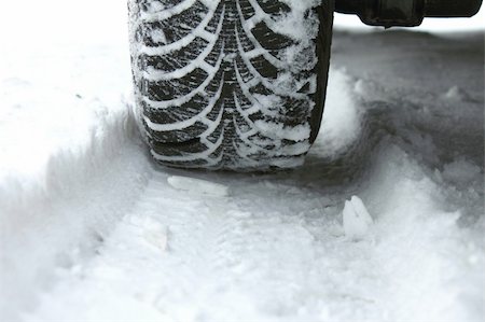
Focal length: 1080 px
longest extent of the ice chunk at pixel [198, 185]: 2.6 inches.
